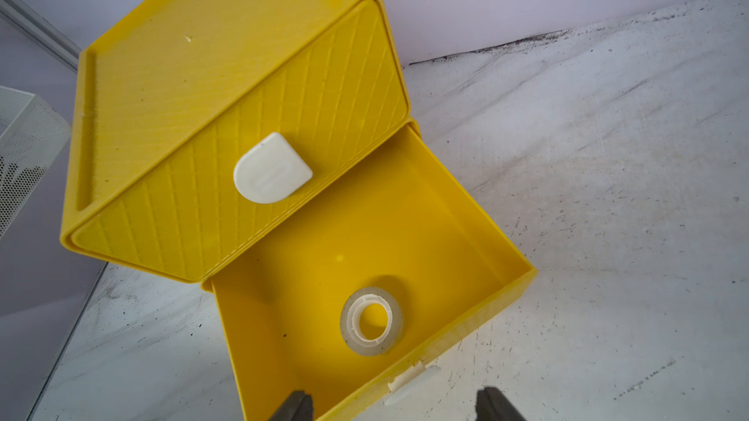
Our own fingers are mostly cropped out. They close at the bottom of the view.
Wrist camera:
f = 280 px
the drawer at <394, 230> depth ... 9.6 inches
